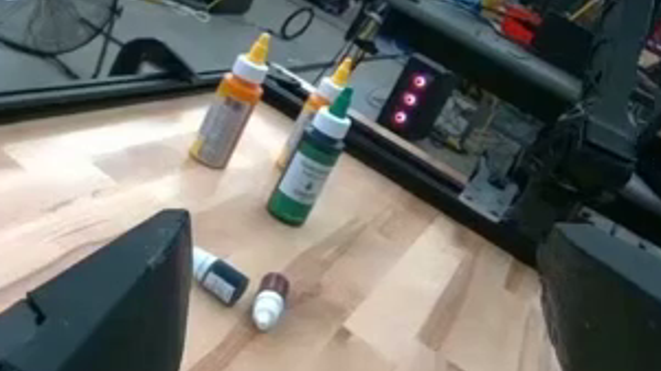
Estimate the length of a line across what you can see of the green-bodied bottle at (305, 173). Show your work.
Actual size ≈ 12.2 cm
Opposite edges: (281, 220), (350, 90)
Size in pixels = √((350 - 281)² + (220 - 90)²) = 147 px
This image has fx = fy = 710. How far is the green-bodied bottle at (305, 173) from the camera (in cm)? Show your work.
Distance = focal length × actual size / size in pixels = 710 × 12.2 / 147 = 58.9 cm
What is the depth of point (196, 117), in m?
0.71
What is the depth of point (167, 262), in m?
0.09
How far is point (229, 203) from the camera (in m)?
0.58
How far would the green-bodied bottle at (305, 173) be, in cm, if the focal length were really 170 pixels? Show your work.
Distance = focal length × actual size / size in pixels = 170 × 12.2 / 147 = 14.1 cm
